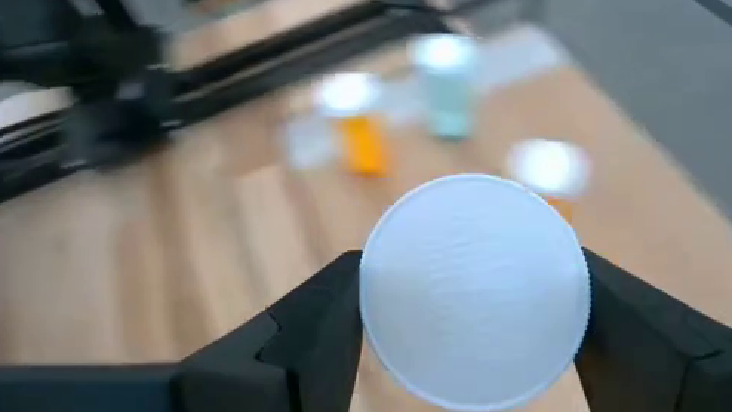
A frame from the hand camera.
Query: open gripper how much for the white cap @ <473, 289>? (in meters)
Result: 0.043
